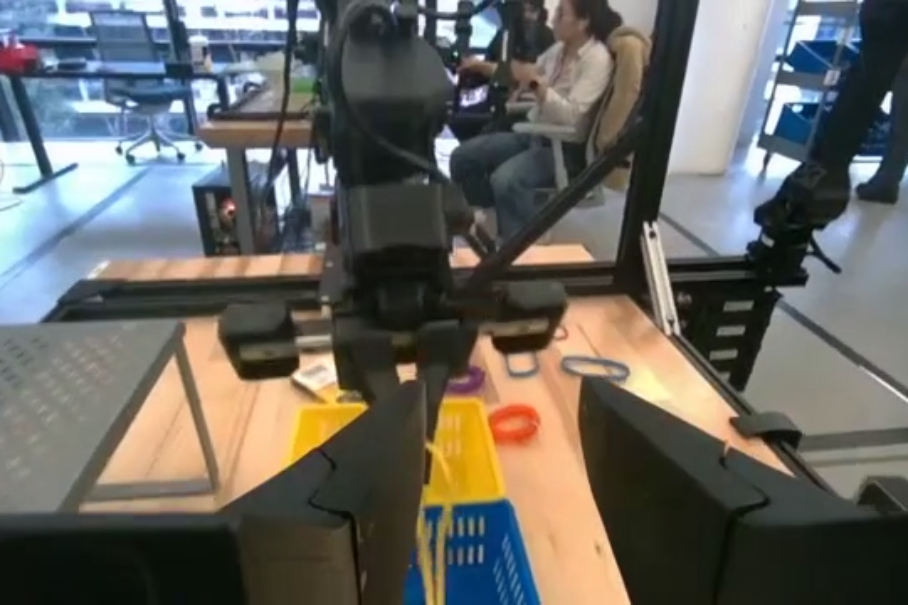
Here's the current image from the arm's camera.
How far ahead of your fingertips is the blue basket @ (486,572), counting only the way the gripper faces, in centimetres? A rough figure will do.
That'd be 19 centimetres.
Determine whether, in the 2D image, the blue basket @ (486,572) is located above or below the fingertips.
In the 2D image, the blue basket @ (486,572) is below the fingertips.
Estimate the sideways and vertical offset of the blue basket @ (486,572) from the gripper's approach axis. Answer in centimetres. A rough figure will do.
Move 1 centimetre to the right and 24 centimetres down.
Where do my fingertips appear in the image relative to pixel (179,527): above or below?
The fingertips appear above pixel (179,527) in the image.
